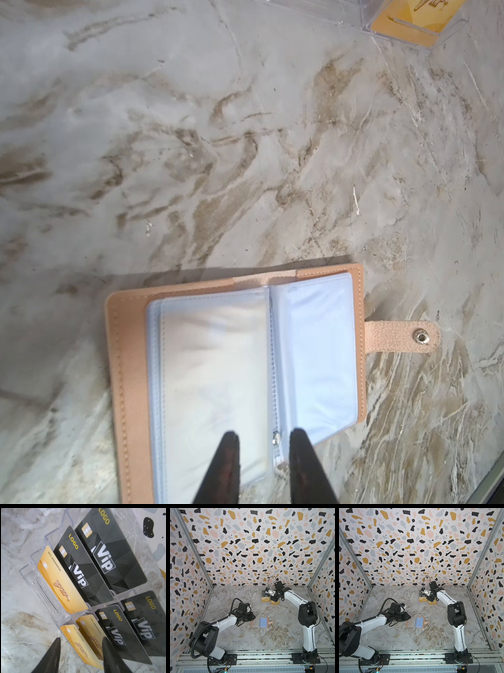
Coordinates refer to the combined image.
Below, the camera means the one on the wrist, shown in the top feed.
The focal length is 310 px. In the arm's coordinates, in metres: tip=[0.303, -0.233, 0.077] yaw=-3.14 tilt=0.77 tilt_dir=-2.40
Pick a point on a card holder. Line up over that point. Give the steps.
Card holder: pixel (129, 366)
Where the gripper would land: (185, 396)
Offset right in the picture ≈ -0.024 m
Offset up in the picture ≈ 0.015 m
Picture right, in the arm's axes = (cos(yaw), sin(yaw)) = (cos(-3.14), sin(-3.14)) = (-1.000, -0.002)
Picture up, in the arm's axes = (-sin(yaw), cos(yaw)) = (0.002, -1.000)
Move = offset right * picture right + offset up * picture up = -0.024 * (-1.000, -0.002) + 0.015 * (0.002, -1.000) = (0.024, -0.015) m
Target = tip + move = (0.303, -0.233) + (0.024, -0.015) = (0.327, -0.248) m
Distance to move = sqrt(0.024^2 + (-0.015)^2) = 0.028 m
Already lined up (within 0.02 m)? 0.028 >= 0.02, so no
